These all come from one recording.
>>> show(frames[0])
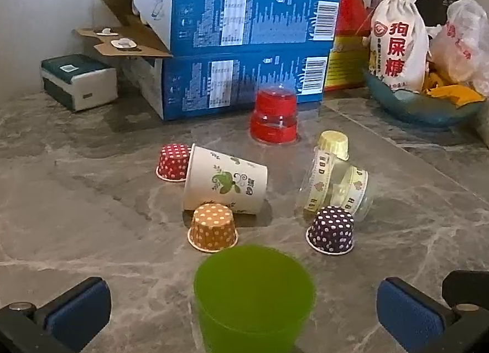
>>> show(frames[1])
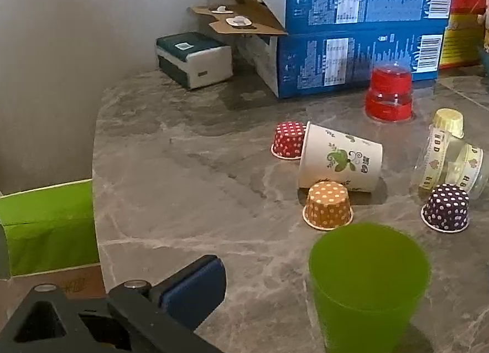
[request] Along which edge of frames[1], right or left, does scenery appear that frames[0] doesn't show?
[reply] Left
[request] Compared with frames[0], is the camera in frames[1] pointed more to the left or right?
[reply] Left
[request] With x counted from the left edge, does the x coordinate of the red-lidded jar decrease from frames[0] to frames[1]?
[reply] No
